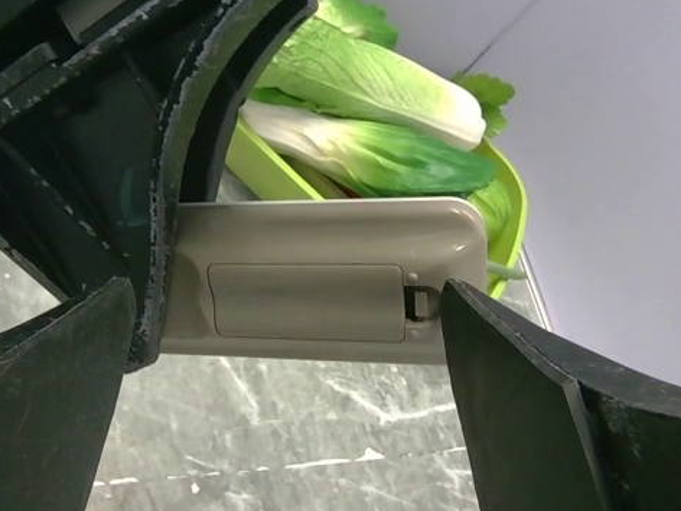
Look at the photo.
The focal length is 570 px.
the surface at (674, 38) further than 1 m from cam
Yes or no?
No
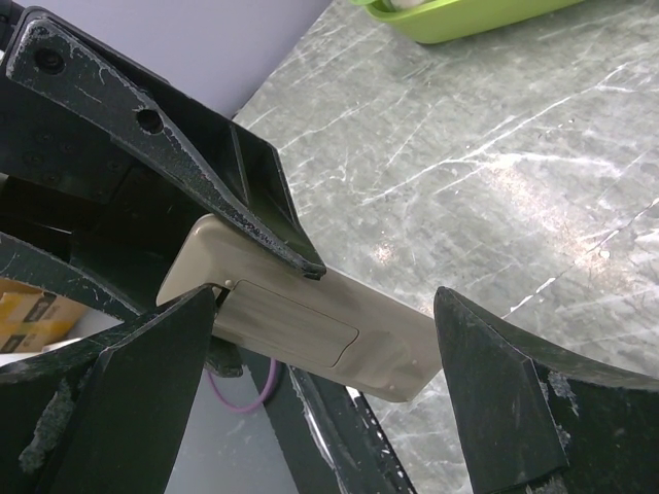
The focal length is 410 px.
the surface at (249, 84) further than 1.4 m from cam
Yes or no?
No
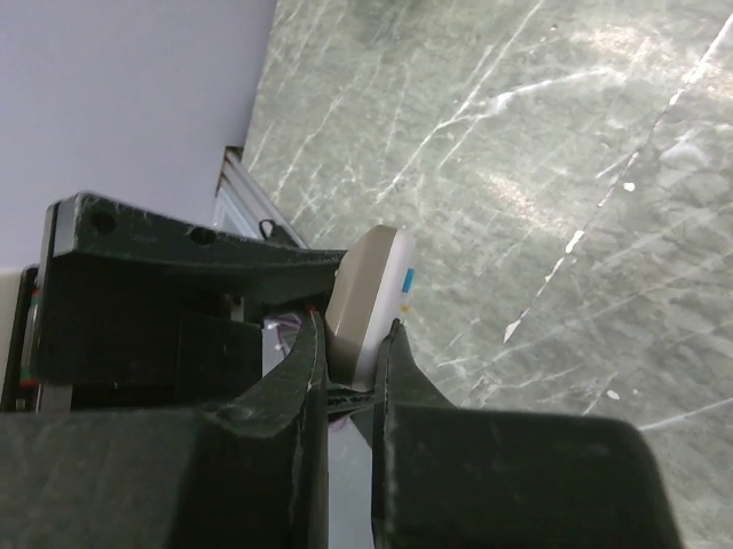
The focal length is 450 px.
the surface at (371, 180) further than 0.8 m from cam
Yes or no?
No
